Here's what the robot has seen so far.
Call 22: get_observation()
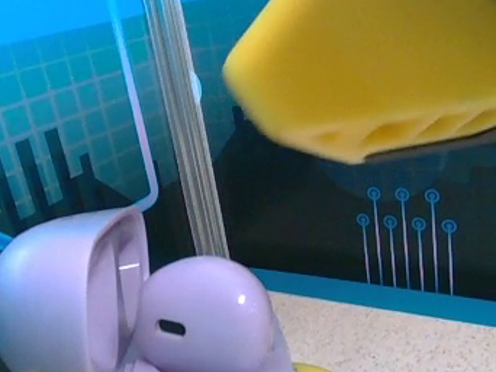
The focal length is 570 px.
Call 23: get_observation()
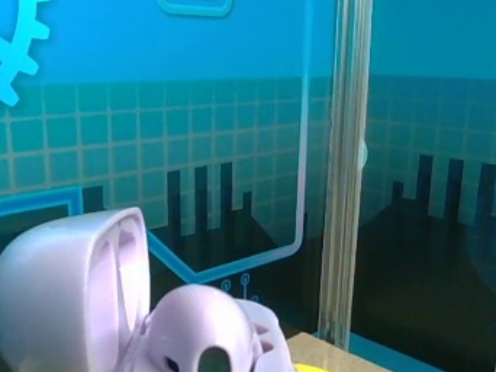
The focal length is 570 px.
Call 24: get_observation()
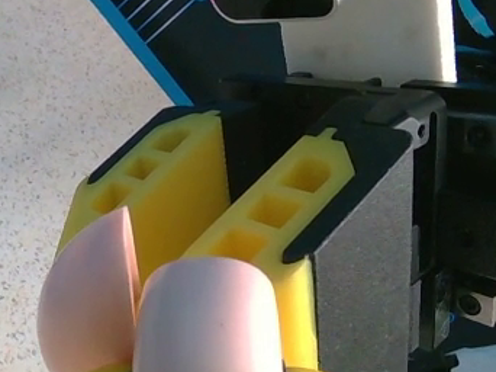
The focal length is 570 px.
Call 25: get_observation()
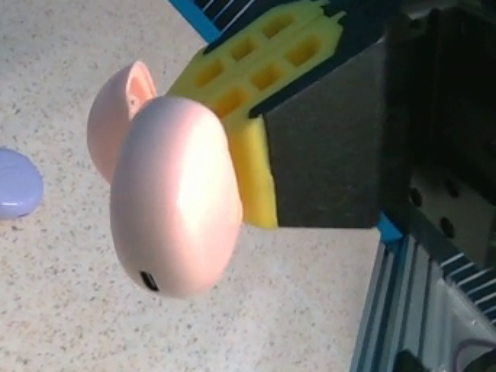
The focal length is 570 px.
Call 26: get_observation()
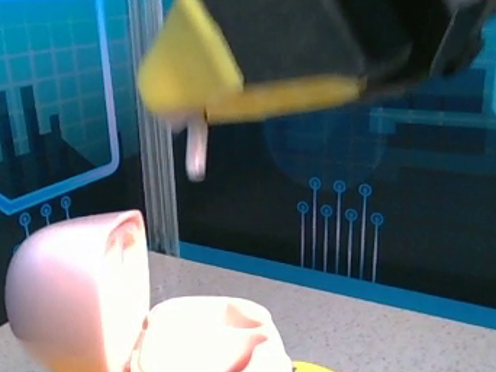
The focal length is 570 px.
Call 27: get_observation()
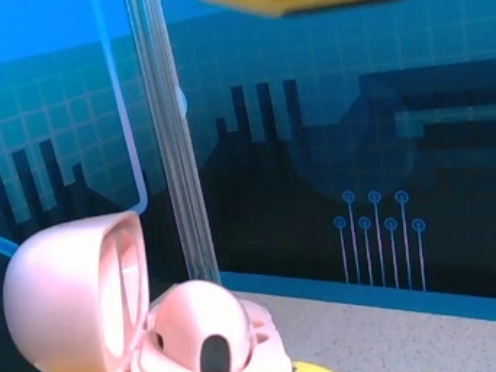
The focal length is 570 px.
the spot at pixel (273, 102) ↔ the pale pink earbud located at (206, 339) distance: 0.75 m
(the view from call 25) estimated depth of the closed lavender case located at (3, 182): 0.34 m
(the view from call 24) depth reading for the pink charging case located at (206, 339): 0.07 m
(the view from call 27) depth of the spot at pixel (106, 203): 0.80 m
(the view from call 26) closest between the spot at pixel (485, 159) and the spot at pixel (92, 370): the spot at pixel (92, 370)
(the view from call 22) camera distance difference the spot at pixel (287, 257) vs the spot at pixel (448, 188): 0.17 m
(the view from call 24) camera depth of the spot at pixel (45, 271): 0.37 m
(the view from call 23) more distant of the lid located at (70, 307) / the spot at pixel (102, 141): the spot at pixel (102, 141)
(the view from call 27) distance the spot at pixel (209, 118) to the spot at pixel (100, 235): 0.81 m
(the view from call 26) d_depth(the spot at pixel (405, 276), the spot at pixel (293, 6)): 0.64 m
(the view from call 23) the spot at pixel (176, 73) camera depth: 0.66 m
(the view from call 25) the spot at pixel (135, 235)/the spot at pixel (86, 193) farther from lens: the spot at pixel (86, 193)
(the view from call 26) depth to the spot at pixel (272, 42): 0.15 m
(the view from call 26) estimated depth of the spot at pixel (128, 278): 0.08 m
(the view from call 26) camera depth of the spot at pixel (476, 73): 0.68 m
